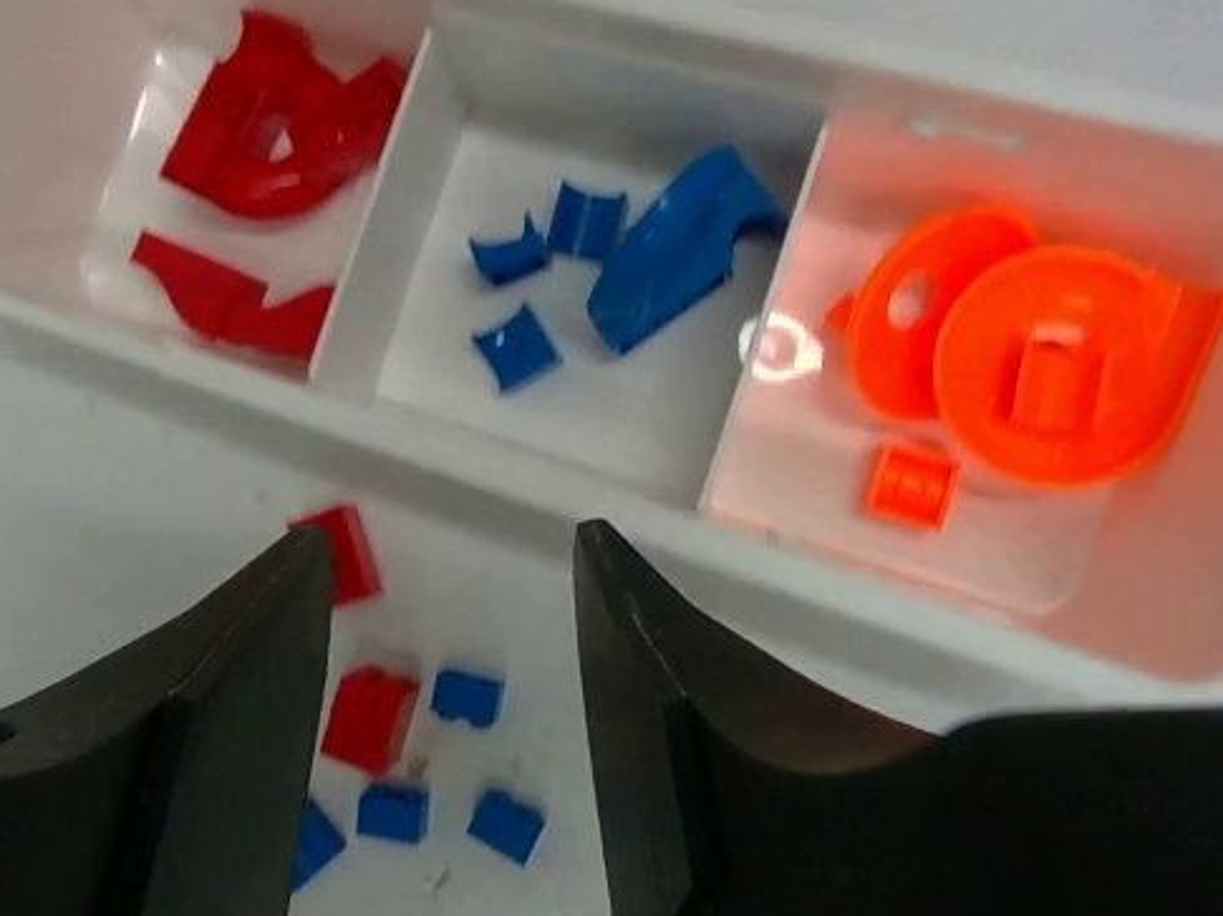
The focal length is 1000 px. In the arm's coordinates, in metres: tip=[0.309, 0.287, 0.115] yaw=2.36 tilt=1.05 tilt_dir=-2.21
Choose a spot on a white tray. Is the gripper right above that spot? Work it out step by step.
White tray: at (508, 107)
Spot straight below the gripper: (560, 555)
Gap right in the image ≈ -0.007 m
Gap up in the image ≈ 0.108 m
Image right, in the arm's axes = (cos(yaw), sin(yaw)) = (cos(2.36), sin(2.36)) = (-0.710, 0.704)
Image up, in the arm's axes = (-sin(yaw), cos(yaw)) = (-0.704, -0.710)
Move = gap right × image right + gap up × image up = -0.007 × (-0.710, 0.704) + 0.108 × (-0.704, -0.710) = (-0.071, -0.082) m
Target = tip + move = (0.309, 0.287) + (-0.071, -0.082) = (0.238, 0.205) m
Distance to move = √((-0.071)² + (-0.082)²) = 0.108 m
Lined up (within 0.02 m)? 0.108 ≥ 0.02, so no
